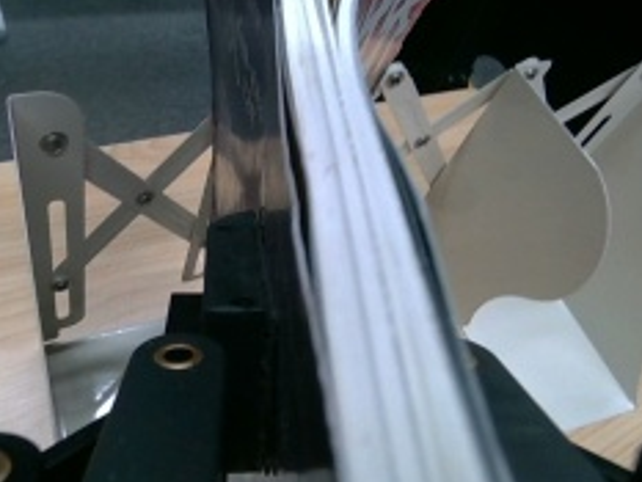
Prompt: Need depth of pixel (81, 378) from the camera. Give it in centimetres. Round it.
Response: 29 centimetres

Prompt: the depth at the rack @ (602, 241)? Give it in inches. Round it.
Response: 11 inches

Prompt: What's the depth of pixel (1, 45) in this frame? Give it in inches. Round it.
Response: 51 inches

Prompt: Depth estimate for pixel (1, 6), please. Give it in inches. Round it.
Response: 54 inches

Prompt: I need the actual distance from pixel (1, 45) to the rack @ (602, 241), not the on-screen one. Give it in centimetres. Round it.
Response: 142 centimetres

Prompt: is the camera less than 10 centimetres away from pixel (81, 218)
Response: No

